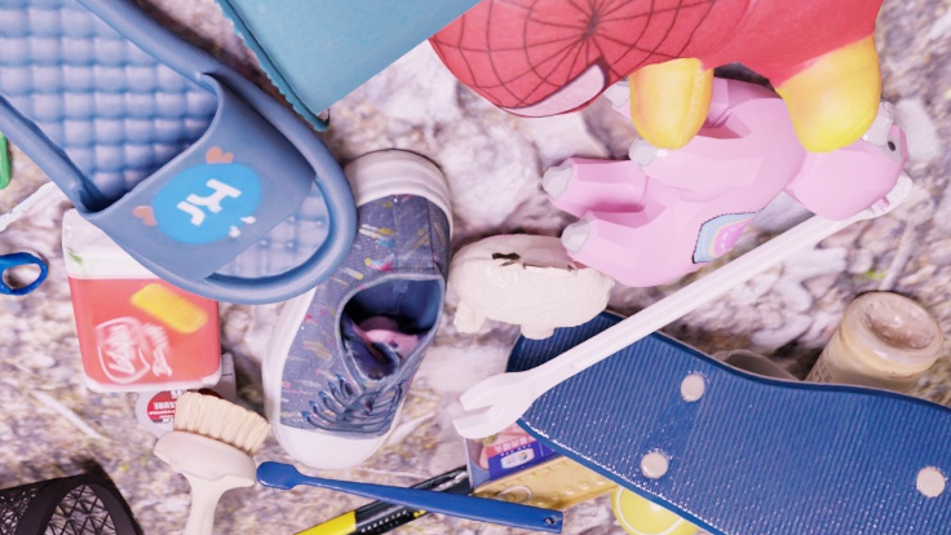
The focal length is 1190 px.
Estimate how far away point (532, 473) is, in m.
0.72
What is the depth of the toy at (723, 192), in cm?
57.9
